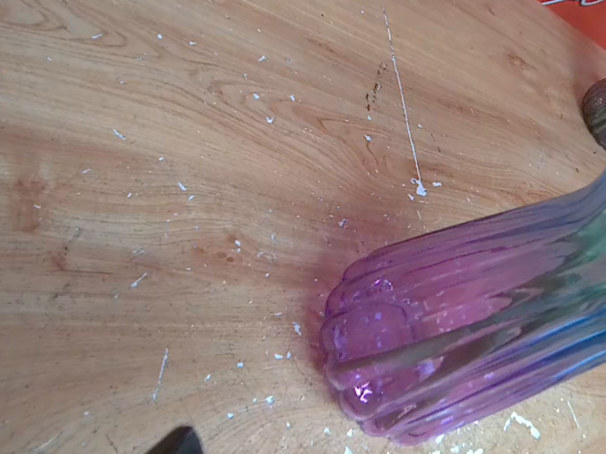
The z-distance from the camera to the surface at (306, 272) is 30 centimeters.
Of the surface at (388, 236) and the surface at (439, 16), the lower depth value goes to the surface at (388, 236).
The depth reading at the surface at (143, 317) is 26 centimeters.
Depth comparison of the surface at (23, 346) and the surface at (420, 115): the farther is the surface at (420, 115).
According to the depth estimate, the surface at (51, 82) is 28 centimeters from the camera.
